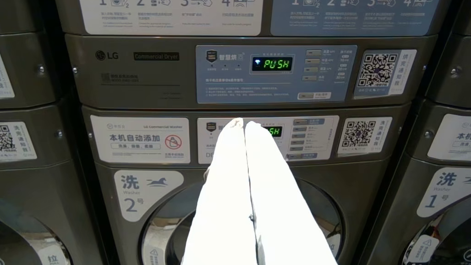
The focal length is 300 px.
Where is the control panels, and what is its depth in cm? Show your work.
Position in the image: (271, 74)
Edges: (195, 75), (351, 74)
Size in pixels = sqrt((351 - 195)^2 + (75 - 74)^2) = 156 px
True size: about 28.3 cm
Depth = focal length * true size / size in pixels = 300 * 28.3 / 156 = 54.4 cm
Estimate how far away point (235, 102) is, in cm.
55.8
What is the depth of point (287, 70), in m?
0.533
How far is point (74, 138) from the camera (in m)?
0.638
